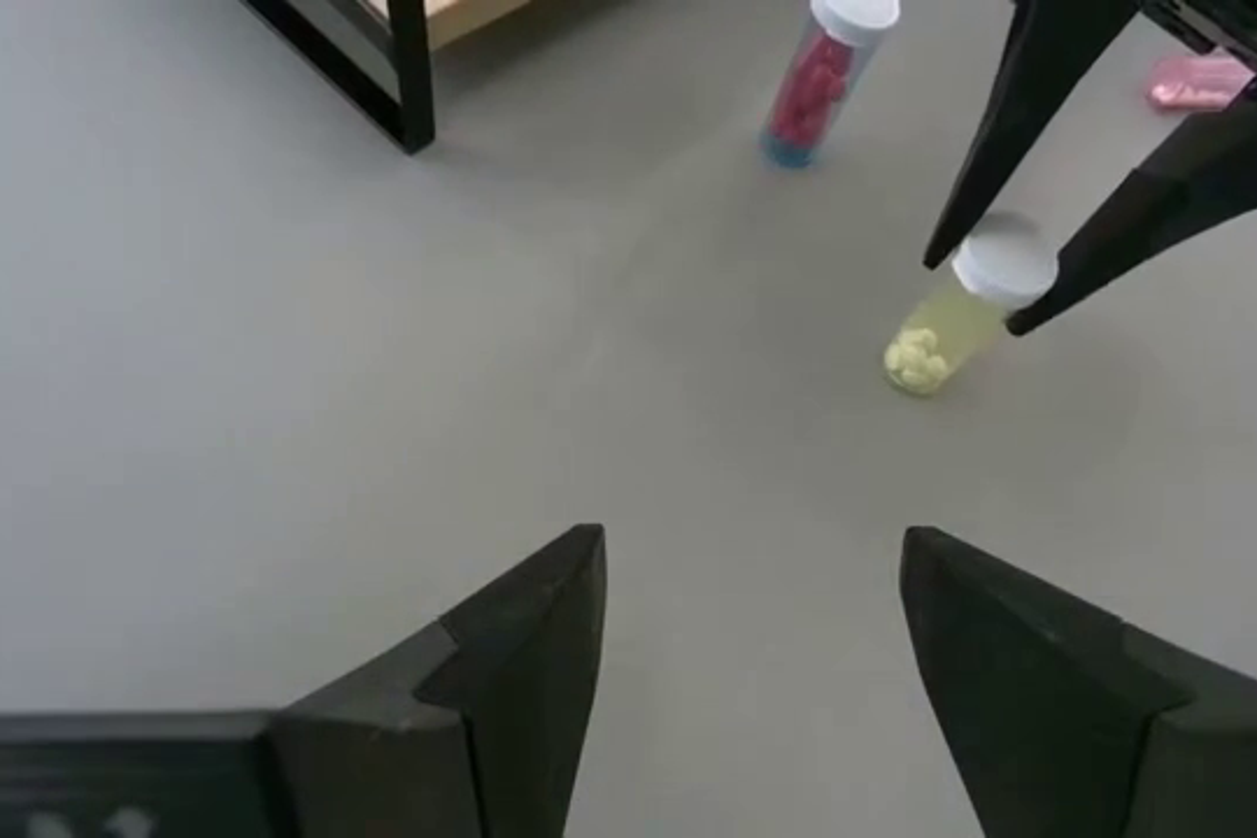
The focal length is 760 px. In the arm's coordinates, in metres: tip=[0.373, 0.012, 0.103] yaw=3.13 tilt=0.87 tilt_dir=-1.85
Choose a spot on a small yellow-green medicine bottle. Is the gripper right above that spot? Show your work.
Small yellow-green medicine bottle: pixel (955, 329)
Going straight down, the gripper lands at: (619, 668)
Error right in the image ~ 0.084 m
Error up in the image ~ 0.089 m
Image right, in the arm's axes = (cos(yaw), sin(yaw)) = (cos(3.13), sin(3.13)) = (-1.000, 0.012)
Image up, in the arm's axes = (-sin(yaw), cos(yaw)) = (-0.012, -1.000)
Move = error right * image right + error up * image up = 0.084 * (-1.000, 0.012) + 0.089 * (-0.012, -1.000) = (-0.085, -0.088) m
Goal = tip + move = (0.373, 0.012) + (-0.085, -0.088) = (0.288, -0.076) m
Distance to move = sqrt((-0.085)**2 + (-0.088)**2) = 0.122 m
Lined up (within 0.02 m)? 0.122 >= 0.02, so no
